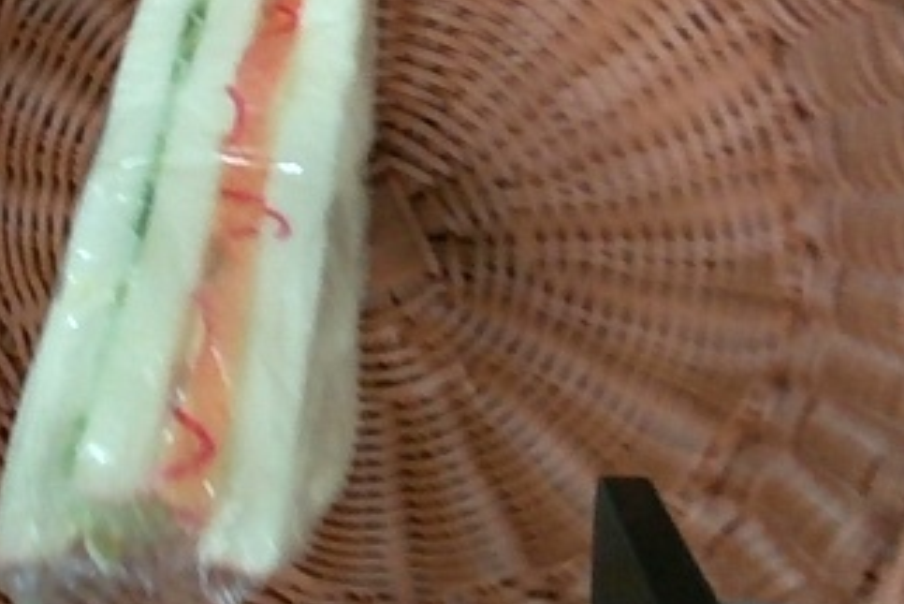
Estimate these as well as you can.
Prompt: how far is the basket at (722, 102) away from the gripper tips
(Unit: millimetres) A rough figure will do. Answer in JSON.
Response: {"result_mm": 152}

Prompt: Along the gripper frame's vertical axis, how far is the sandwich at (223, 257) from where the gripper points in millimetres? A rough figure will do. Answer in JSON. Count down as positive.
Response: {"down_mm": -25}

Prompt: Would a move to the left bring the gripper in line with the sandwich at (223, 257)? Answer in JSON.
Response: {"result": true}

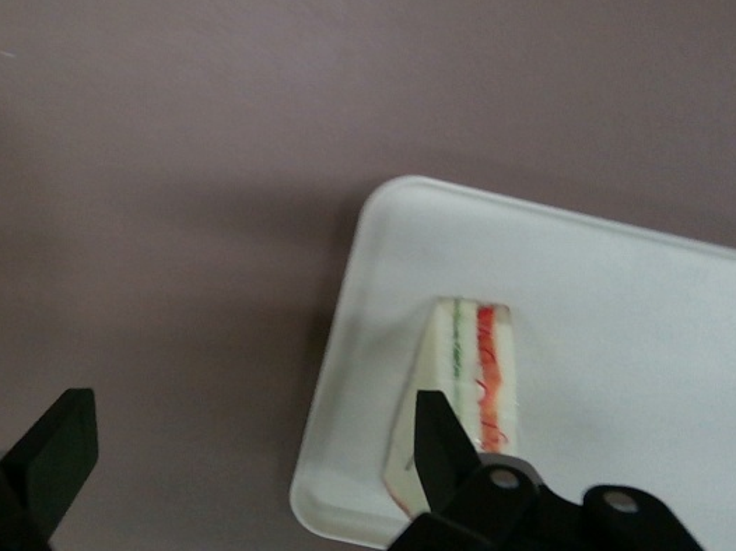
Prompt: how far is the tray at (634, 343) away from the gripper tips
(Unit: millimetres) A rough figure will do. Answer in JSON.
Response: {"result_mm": 310}

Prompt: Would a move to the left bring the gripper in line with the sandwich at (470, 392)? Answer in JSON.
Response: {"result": false}

